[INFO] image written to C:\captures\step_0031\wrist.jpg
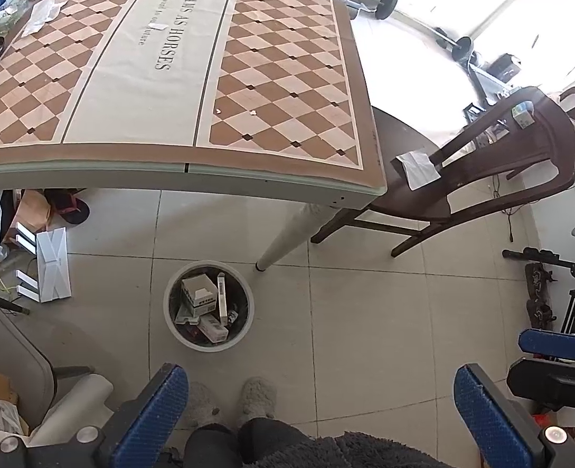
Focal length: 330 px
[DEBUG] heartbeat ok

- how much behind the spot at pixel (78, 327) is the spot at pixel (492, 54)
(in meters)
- 1.503 m.
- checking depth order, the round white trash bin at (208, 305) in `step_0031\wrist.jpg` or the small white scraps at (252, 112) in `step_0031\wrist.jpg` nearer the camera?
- The small white scraps.
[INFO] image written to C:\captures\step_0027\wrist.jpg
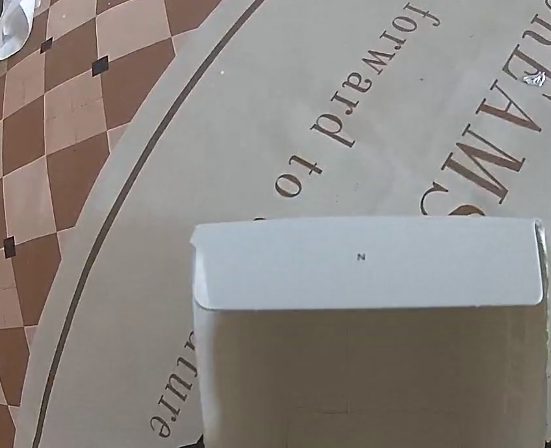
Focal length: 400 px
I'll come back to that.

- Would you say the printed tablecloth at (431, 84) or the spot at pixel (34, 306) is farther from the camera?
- The spot at pixel (34, 306).
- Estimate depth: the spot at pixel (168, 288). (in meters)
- 0.182 m.
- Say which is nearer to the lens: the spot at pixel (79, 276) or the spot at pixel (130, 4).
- The spot at pixel (79, 276).
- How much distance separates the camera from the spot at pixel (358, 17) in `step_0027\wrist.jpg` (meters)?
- 0.189 m.
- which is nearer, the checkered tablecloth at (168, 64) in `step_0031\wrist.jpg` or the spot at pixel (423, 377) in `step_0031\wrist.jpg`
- The checkered tablecloth at (168, 64) in `step_0031\wrist.jpg`.
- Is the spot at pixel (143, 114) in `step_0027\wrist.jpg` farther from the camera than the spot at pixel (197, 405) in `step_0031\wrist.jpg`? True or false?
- False.
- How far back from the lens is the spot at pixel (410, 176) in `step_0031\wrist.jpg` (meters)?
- 1.047 m.
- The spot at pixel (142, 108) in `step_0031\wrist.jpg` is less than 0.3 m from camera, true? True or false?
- False.
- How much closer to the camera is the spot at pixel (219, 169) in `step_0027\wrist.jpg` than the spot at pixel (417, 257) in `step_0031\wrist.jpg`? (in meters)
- 1.264 m.
